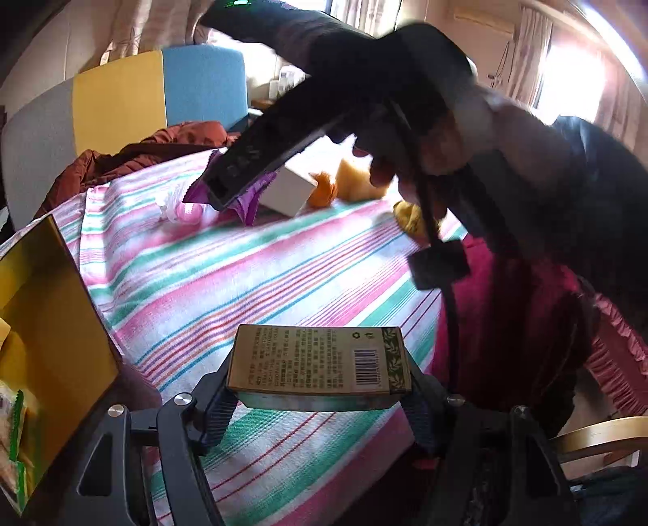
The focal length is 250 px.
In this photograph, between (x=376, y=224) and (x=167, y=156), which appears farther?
(x=167, y=156)

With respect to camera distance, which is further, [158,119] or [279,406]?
[158,119]

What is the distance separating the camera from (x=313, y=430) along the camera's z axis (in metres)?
0.124

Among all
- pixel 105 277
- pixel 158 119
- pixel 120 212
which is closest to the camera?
pixel 105 277

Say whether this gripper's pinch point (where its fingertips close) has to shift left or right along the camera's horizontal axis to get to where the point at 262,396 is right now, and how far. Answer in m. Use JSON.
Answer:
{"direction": "left", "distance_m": 0.021}

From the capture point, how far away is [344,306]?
19.4 cm

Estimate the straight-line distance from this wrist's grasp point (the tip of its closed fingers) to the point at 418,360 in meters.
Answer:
0.086

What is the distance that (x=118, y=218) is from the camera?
0.769 feet

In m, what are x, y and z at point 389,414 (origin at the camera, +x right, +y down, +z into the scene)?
(0.045, 0.084, 0.137)

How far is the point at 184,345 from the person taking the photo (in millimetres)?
146

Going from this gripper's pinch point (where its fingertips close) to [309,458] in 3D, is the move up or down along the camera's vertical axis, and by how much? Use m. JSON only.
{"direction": "down", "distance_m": 0.062}

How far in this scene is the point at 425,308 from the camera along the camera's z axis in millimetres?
205

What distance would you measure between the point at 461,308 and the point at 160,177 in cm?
44.8

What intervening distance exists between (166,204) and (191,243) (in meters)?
0.066

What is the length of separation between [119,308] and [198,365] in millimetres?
98

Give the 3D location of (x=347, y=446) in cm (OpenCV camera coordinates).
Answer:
(1.7, 9.4, 12.1)

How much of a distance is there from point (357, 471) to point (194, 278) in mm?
184

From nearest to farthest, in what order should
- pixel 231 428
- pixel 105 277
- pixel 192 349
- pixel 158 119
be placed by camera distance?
pixel 231 428 < pixel 192 349 < pixel 105 277 < pixel 158 119

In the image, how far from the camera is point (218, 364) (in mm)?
142

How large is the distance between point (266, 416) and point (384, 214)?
0.933 feet

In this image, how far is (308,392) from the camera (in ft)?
0.274

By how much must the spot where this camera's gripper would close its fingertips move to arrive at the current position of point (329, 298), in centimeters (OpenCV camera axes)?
(0.9, -2.2, 6.7)

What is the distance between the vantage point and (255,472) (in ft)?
0.335

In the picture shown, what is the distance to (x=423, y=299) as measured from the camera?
213mm

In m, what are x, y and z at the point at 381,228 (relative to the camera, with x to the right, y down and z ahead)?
(0.077, -0.067, 0.293)

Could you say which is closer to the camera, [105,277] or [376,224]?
[105,277]

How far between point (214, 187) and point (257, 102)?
1.331m
